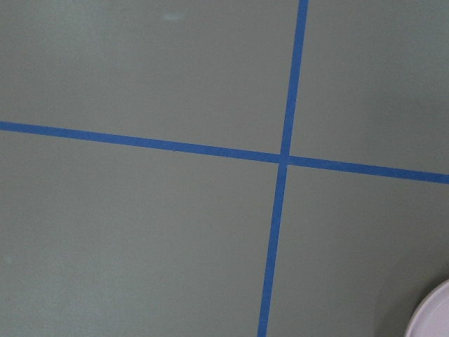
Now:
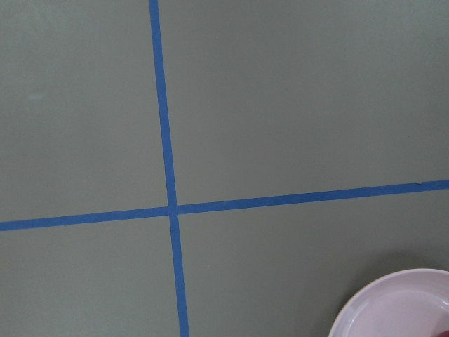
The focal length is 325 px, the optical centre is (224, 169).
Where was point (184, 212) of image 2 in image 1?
[295, 163]
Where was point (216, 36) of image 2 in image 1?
out of view
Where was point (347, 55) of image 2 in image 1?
out of view
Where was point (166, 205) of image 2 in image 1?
[278, 153]
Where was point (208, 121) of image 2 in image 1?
[339, 78]
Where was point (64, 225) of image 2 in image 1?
[174, 150]
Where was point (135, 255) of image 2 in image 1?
[237, 195]
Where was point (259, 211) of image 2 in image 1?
[370, 179]
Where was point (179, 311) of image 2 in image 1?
[268, 257]
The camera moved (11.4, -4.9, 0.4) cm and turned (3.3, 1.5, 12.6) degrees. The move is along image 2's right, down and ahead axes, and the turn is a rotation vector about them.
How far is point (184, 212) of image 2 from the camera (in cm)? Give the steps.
Match in image 1: (295, 163)
Lens distortion: small
Without the rotation = (295, 163) rotated by (-3.3, -1.5, -12.6) degrees = (285, 167)
Disparity in x = 285 − 184 = 101 px
Pixels from centre = 285 − 224 = 61 px
Depth = (focal length × move right − pixels from centre × move ahead) ÷ disparity = (325 × 11.4 − 61 × 0.4) ÷ 101 = (3705 − 24.4) ÷ 101 = 3680.6 ÷ 101 = 36.4 cm
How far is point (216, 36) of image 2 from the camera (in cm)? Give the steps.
Match in image 1: out of view, so can't triangulate
Depth ≈ 36.6 cm
